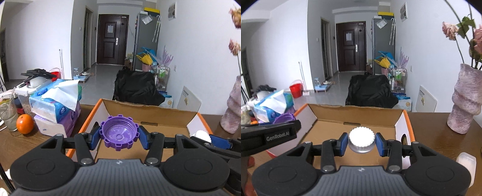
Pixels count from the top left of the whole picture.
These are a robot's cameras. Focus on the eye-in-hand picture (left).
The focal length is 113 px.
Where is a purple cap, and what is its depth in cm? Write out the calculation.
Position in the image: (118, 132)
Endpoints: (100, 135), (138, 130)
Apparent size = sqrt((138 - 100)^2 + (135 - 130)^2) = 38 px
Real size: about 4.7 cm
Depth = focal length * real size / apparent size = 113 * 4.7 / 38 = 14.0 cm
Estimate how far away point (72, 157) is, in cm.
16.5
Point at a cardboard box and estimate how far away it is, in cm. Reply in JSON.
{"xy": [150, 112], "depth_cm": 33.7}
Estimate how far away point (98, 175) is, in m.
0.05
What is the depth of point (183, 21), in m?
1.10
